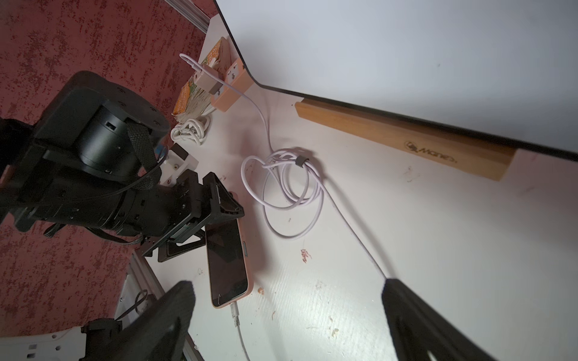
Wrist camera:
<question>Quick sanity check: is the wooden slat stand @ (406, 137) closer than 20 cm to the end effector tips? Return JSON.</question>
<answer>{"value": true}</answer>
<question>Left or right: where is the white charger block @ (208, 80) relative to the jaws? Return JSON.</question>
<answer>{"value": "left"}</answer>
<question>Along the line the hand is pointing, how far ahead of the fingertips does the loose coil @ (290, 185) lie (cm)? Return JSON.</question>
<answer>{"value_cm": 20.5}</answer>
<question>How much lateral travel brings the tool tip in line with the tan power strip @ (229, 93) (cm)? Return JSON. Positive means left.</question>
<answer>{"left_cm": 12.2}</answer>
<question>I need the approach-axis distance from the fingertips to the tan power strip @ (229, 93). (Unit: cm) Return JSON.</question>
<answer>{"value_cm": 39.5}</answer>
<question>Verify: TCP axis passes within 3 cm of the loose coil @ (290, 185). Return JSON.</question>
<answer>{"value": false}</answer>
